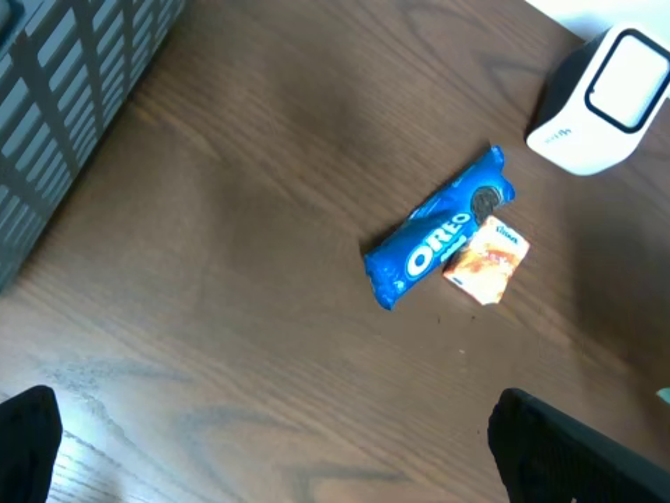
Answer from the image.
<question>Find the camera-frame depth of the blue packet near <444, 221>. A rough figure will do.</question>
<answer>Around 41 cm</answer>
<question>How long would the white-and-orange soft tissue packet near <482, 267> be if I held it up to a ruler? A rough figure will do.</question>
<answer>Around 8 cm</answer>
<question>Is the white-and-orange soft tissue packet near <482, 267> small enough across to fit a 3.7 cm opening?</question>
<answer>Nope</answer>
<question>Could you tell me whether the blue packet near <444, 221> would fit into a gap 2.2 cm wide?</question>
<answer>Nope</answer>
